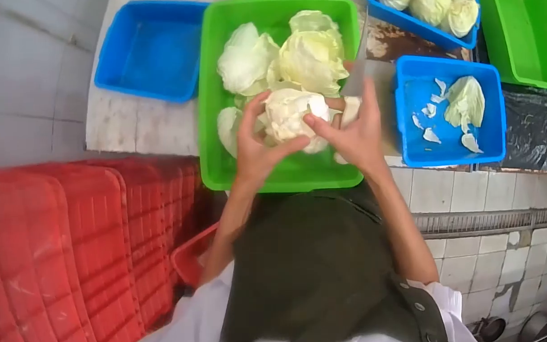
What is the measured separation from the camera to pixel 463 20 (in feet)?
1.522

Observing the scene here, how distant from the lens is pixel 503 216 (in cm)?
146.1

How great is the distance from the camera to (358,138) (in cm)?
36.7

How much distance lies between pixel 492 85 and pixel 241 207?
65.0 cm

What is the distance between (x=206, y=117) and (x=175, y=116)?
16.4cm

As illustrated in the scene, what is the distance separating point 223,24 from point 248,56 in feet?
0.291

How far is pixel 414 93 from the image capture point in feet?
1.944

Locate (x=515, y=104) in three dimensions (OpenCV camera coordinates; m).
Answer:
(0.721, -0.195, 0.577)

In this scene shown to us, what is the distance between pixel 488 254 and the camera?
57.70 inches

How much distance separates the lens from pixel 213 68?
534 mm

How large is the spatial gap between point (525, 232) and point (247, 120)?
7.439ft

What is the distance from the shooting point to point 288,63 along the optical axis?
495mm

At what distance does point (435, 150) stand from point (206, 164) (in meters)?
0.540

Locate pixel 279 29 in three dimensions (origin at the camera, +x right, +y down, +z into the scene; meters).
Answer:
(0.008, -0.333, 0.593)

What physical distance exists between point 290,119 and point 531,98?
82.1 centimetres

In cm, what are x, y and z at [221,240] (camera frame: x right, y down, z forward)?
(-8.7, 11.4, 44.2)

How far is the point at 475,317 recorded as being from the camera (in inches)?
57.57

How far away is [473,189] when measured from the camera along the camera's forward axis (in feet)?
4.823
